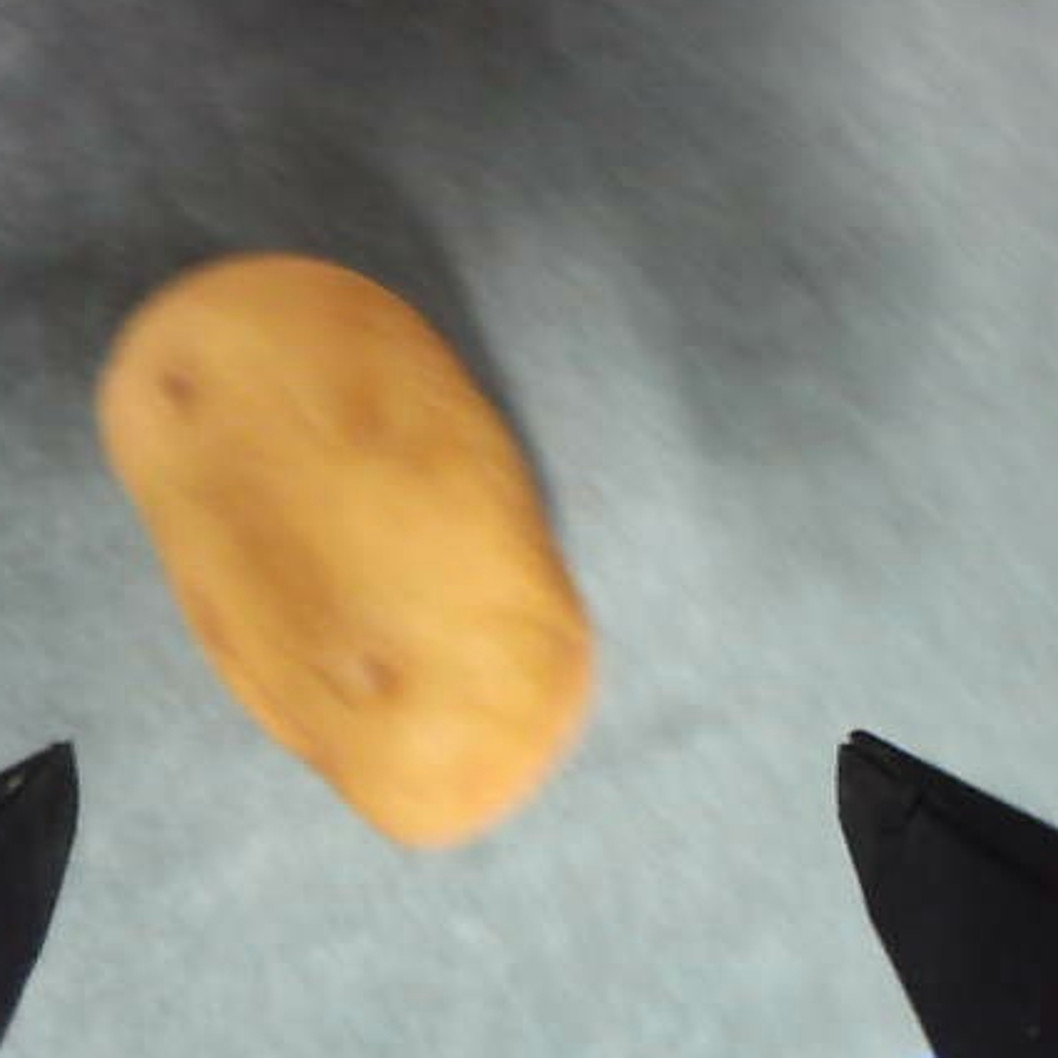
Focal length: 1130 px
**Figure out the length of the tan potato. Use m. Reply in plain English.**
Along its longest axis, the tan potato measures 0.092 metres.

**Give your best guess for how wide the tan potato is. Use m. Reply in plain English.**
The physical width of the tan potato comes out to 0.055 metres.

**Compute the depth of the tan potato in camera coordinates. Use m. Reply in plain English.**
Relative to the camera, the tan potato sits at a depth of 0.153 metres.

